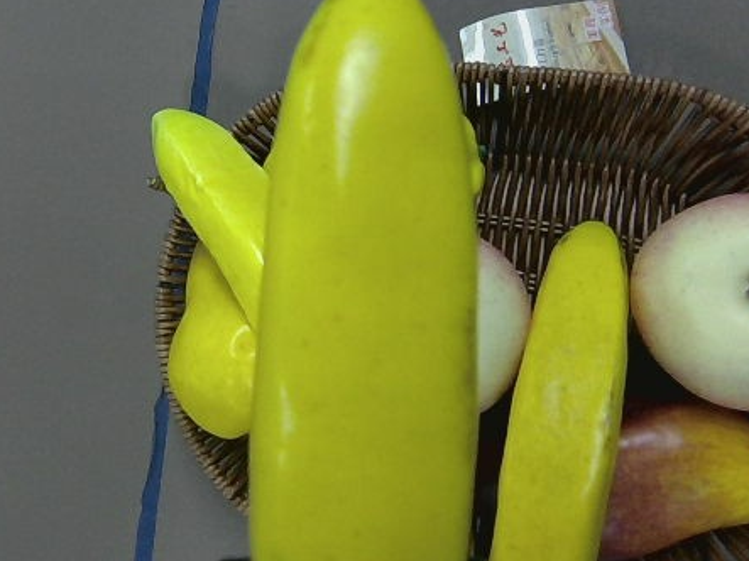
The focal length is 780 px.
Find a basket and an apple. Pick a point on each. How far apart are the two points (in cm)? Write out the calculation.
Basket: pixel (621, 151), depth ≈ 34.8 cm
Apple: pixel (726, 272), depth ≈ 27.8 cm
Gap in the image plane ≈ 4.7 cm
Depth gap = 34.8 - 27.8 = 7.0 cm
Distance = √(gap in the image plane² + depth gap²) = √(4.7² + 7.0²) = 8.4 cm
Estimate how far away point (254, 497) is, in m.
0.102
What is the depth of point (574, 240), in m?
0.330
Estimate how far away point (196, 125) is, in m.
0.342
